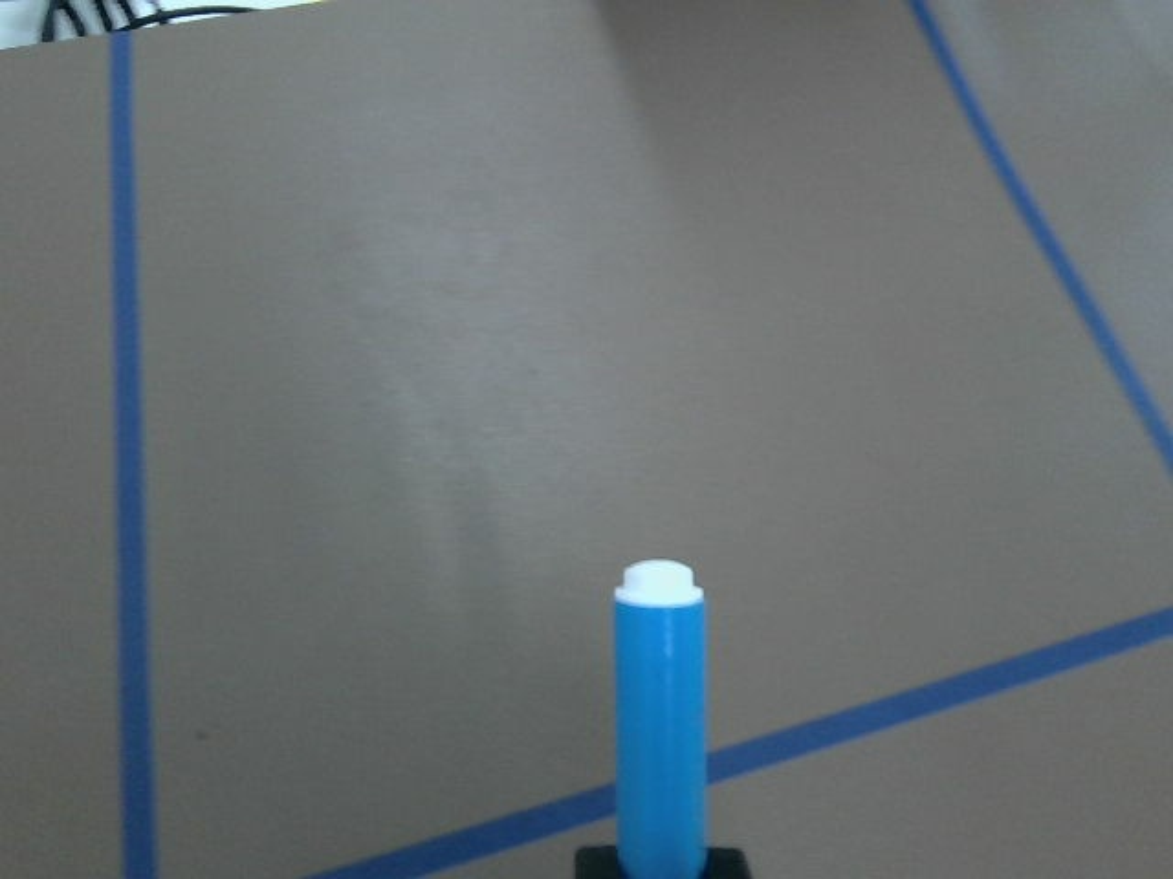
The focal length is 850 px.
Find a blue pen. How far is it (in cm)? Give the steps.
Pixel: (657, 599)
Opposite edges: (618, 719), (702, 719)
Apparent size = 702 - 618 = 84 px
True size: about 1.4 cm
Distance = focal length * true size / apparent size = 850 * 1.4 / 84 = 14.2 cm
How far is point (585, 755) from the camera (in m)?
0.286
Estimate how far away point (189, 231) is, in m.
0.367
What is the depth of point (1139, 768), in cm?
29.6
